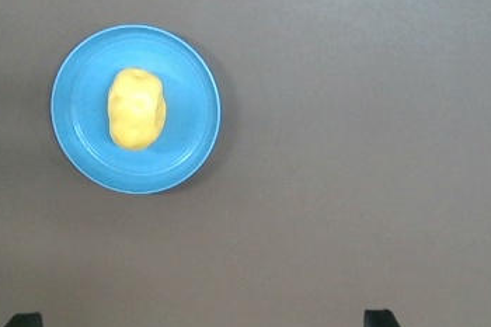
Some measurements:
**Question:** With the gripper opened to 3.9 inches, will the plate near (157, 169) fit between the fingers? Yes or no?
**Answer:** no

